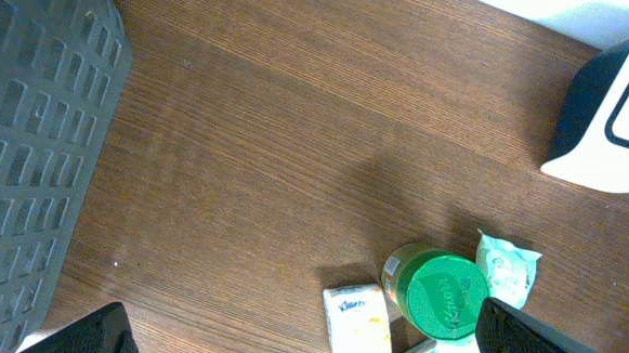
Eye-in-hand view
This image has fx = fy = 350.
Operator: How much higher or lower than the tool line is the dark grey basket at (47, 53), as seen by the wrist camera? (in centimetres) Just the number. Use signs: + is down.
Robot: -5.6
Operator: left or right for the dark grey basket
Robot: left
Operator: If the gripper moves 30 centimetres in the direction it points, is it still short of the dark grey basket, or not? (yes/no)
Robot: No.
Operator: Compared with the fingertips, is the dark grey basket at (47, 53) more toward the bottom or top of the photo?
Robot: Top.
